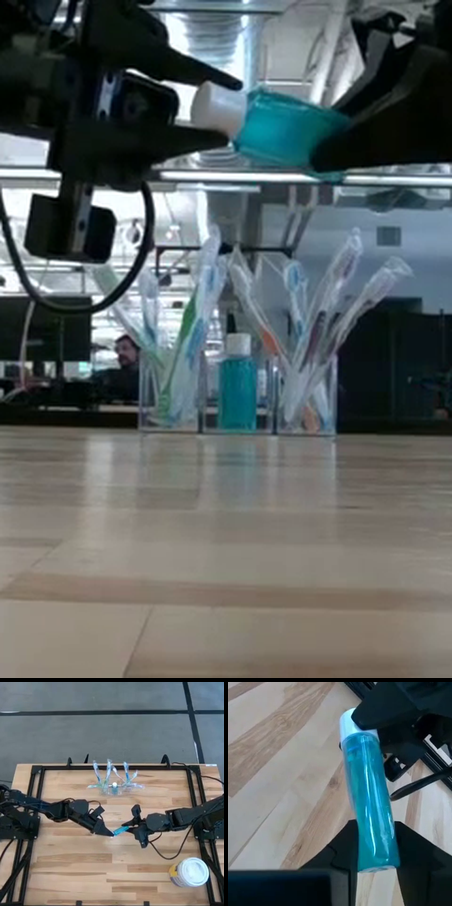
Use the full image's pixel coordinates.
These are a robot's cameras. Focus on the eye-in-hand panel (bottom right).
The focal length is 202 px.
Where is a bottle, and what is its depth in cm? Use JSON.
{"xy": [371, 822], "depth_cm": 8.6}
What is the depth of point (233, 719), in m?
0.27
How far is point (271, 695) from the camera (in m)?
0.33
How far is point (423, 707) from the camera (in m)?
0.12
